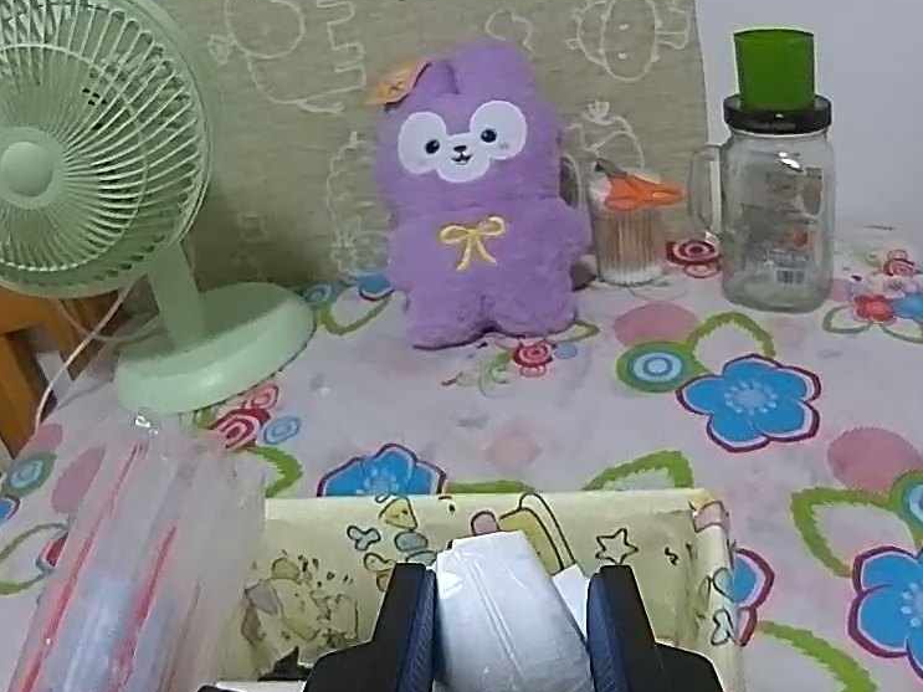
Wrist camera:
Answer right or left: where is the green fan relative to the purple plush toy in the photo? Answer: left
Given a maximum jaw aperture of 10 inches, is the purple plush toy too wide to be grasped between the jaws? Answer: No.
